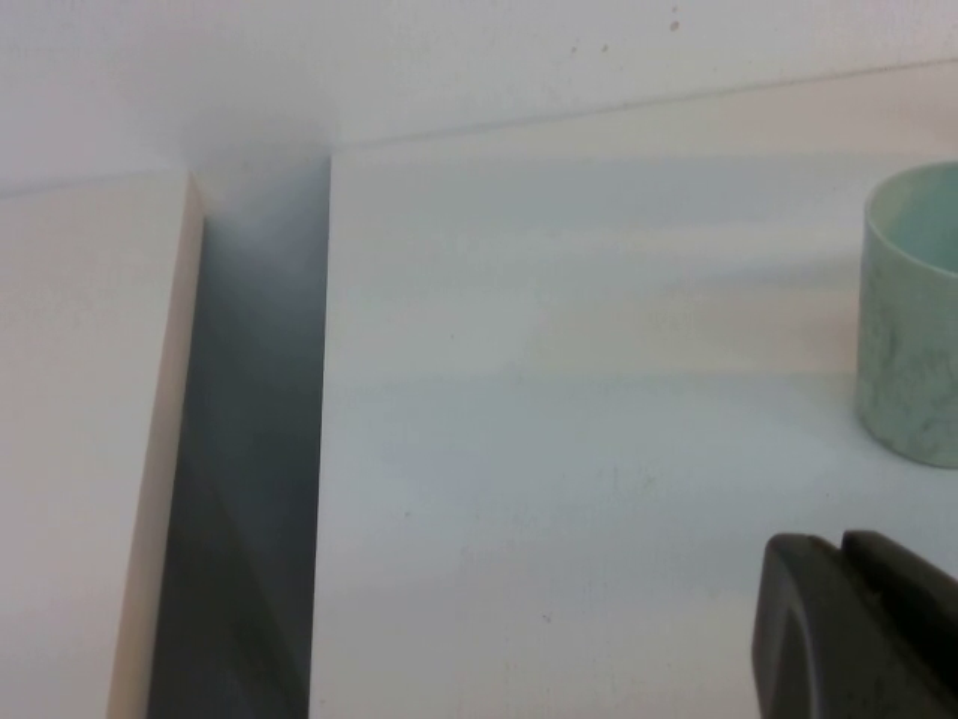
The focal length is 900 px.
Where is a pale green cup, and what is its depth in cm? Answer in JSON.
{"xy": [906, 390], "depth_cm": 30.7}
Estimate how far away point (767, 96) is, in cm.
53.6
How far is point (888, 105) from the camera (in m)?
0.514
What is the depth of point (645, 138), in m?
0.511
